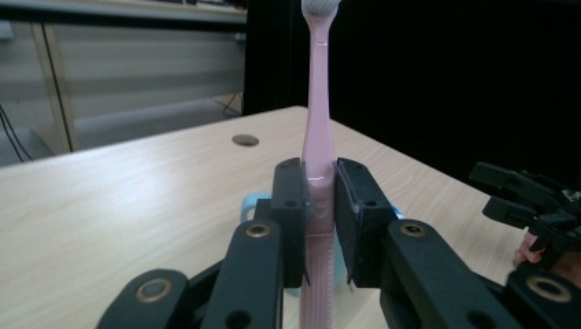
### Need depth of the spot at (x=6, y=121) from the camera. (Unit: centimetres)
108.3

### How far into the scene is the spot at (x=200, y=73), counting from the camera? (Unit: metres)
1.649

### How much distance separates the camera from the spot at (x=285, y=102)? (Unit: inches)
63.8

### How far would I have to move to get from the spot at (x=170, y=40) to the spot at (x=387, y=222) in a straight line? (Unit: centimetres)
161.3

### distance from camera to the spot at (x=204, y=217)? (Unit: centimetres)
35.3

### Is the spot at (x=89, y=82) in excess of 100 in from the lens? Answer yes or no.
No

